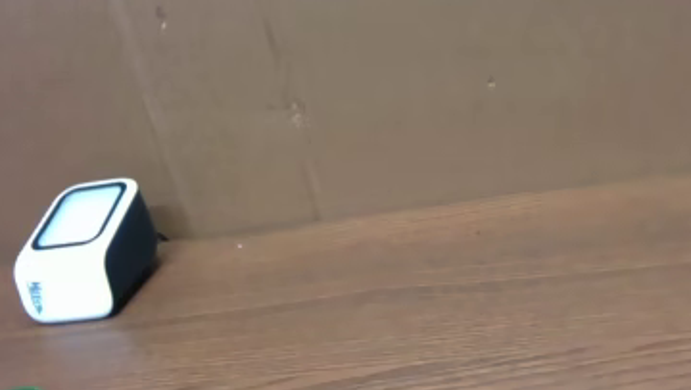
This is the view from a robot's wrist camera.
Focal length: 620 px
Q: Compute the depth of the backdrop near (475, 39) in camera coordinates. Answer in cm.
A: about 57 centimeters
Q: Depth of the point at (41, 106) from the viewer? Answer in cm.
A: about 68 centimeters
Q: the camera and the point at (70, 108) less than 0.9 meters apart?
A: yes
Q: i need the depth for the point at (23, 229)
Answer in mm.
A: about 747 millimeters
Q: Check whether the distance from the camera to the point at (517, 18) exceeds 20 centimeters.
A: yes
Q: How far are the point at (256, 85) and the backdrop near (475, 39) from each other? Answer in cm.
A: about 21 centimeters
